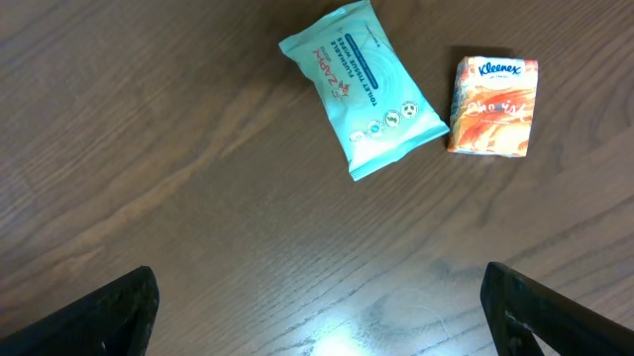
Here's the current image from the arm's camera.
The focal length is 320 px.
If the packet at x=496, y=80 were pushed sideways until it fit snugly against the teal wipes pack at x=383, y=119, which way would it travel in the photo, right or left? Return JSON.
Answer: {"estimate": "left"}
In this photo, which way should my eyes move to go from the teal wipes pack at x=383, y=119 to the packet at x=496, y=80, left or right? Return JSON.
Answer: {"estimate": "right"}
